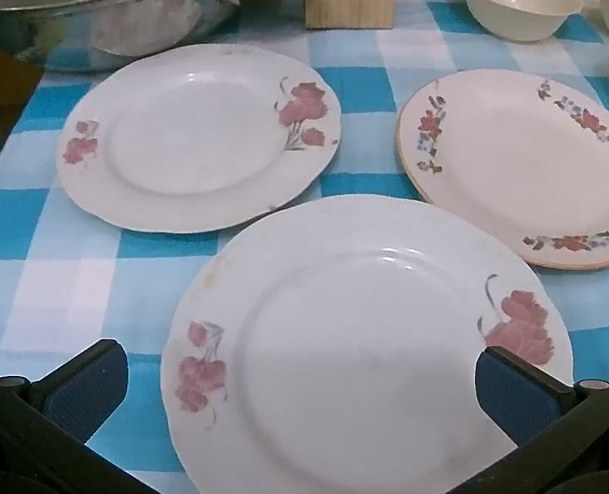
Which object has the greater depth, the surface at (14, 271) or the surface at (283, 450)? The surface at (14, 271)
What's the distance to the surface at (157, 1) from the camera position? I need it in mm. 324 mm
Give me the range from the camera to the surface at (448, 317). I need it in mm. 246 mm
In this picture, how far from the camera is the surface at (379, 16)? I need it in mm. 410 mm
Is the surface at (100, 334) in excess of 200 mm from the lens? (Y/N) Y
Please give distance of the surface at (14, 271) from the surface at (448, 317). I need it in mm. 233 mm
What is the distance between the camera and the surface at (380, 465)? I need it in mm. 207 mm
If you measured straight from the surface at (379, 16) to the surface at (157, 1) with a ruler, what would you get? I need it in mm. 183 mm
